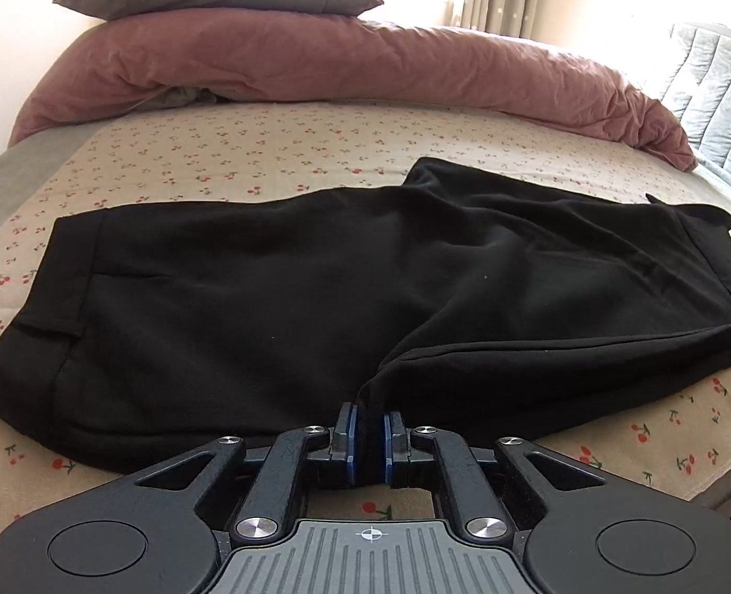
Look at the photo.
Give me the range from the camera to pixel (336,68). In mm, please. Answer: 578mm.
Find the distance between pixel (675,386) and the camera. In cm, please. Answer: 17.5cm.
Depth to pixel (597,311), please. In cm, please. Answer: 23.2cm.
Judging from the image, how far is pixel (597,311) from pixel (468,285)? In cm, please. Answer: 10.3cm.
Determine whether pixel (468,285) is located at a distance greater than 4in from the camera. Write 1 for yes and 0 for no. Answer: 1
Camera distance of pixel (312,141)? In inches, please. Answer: 18.0in.
